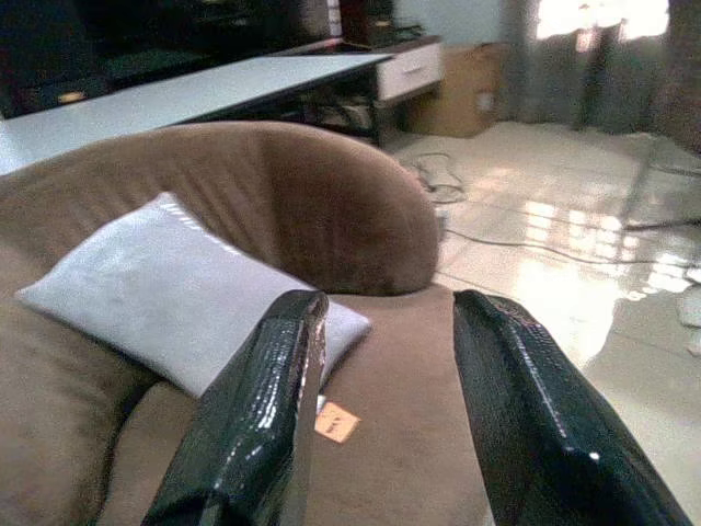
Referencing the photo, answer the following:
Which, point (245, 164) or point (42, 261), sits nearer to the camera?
point (42, 261)

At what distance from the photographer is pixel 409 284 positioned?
0.847 metres

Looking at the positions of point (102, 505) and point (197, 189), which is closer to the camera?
point (102, 505)

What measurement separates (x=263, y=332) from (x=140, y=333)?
1.918 ft

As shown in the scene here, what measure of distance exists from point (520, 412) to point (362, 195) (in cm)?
76.6

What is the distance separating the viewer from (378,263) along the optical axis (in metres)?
0.845

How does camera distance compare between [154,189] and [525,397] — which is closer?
[525,397]

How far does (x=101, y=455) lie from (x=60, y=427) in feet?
0.262

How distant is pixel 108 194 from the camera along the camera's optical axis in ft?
2.398

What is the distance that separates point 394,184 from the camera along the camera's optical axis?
2.672 ft

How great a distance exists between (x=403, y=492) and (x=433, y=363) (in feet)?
0.649

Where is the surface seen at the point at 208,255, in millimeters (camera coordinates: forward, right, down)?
(658, -213, -8)

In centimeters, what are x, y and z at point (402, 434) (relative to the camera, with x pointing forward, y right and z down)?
(55.5, 6.0, 21.4)

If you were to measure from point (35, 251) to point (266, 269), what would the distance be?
0.328 meters

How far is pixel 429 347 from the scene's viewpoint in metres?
0.687

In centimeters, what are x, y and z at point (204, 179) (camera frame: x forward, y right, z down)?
(81.3, -27.1, -14.9)

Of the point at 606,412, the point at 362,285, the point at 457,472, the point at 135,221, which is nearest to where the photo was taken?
the point at 606,412

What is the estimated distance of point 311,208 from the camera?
84.3 centimetres

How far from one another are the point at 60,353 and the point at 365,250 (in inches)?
19.74

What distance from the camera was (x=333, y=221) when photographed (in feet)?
2.756

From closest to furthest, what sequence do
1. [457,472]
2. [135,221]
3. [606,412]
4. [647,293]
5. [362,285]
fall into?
[606,412] → [457,472] → [135,221] → [362,285] → [647,293]

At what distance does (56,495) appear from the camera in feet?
1.663

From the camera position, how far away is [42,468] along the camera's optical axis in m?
0.501
